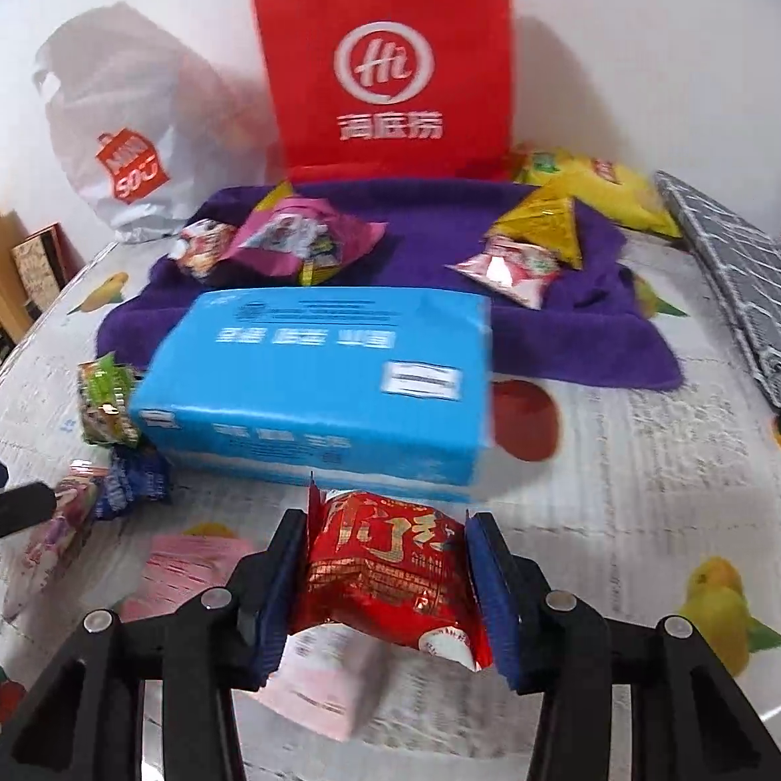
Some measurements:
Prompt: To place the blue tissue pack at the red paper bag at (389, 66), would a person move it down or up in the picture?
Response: up

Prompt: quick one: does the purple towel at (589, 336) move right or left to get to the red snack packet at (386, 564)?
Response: left

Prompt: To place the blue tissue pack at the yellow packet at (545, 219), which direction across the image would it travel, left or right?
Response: right

